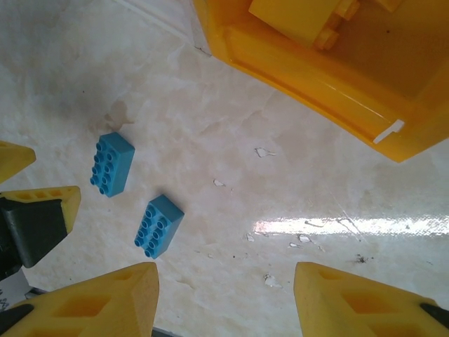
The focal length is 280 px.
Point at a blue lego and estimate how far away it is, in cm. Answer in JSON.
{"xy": [113, 159], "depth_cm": 26.8}
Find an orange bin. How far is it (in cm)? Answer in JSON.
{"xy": [365, 62], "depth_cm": 15.0}
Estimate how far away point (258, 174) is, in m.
0.212
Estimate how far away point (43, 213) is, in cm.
20.4
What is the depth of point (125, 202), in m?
0.319
